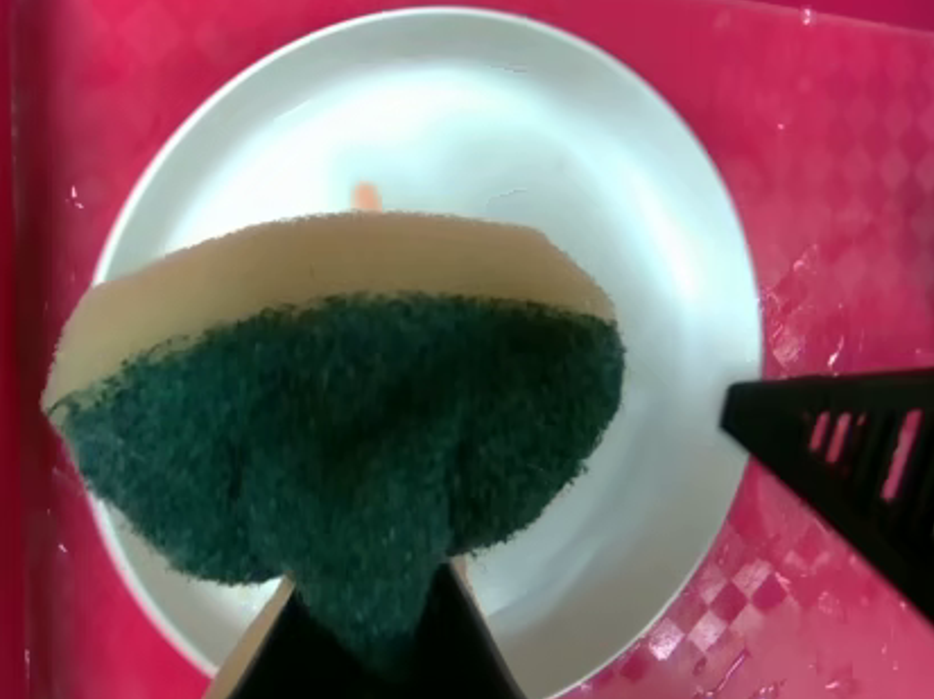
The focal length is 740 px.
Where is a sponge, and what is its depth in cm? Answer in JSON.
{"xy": [333, 390], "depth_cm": 6.8}
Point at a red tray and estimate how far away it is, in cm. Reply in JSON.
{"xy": [883, 84], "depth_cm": 24.9}
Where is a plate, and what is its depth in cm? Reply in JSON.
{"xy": [444, 109], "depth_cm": 19.5}
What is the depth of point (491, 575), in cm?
21.8
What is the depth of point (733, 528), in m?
0.25
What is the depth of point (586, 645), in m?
0.22
